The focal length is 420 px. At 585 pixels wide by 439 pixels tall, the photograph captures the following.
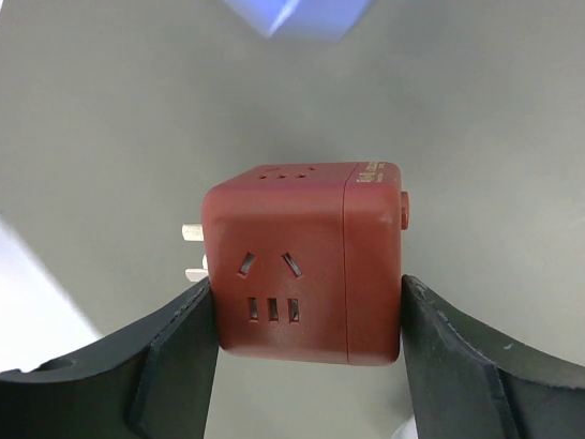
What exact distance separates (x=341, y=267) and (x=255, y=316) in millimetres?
32

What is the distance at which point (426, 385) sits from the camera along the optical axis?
0.349ft

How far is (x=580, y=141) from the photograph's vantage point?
18.2 cm

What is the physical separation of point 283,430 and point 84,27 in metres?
0.321

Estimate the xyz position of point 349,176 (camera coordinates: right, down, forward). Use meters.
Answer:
(0.017, -0.013, 0.124)

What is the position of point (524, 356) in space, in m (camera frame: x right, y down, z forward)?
(0.044, 0.026, 0.076)

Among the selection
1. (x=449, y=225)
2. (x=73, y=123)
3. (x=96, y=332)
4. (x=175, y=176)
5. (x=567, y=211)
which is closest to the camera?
(x=567, y=211)

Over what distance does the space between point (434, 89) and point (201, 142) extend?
146 millimetres

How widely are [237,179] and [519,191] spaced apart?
14.3 cm

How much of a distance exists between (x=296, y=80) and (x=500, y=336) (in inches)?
7.22

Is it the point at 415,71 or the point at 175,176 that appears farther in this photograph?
the point at 175,176

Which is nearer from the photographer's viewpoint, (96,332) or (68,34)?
(68,34)

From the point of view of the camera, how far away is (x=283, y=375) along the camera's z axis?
29.6 cm

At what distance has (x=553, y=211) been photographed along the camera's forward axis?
0.636 feet

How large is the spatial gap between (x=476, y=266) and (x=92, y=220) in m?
0.287

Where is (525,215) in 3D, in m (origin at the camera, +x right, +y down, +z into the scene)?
(0.114, -0.002, 0.200)

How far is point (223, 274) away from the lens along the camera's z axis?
0.123 meters

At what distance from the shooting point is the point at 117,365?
0.073m

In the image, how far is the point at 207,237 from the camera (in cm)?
12.3

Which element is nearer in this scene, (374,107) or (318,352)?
(318,352)

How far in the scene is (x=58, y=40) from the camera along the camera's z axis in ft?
0.999

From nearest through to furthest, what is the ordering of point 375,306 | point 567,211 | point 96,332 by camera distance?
point 375,306
point 567,211
point 96,332

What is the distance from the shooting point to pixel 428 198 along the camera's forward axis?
0.219 metres
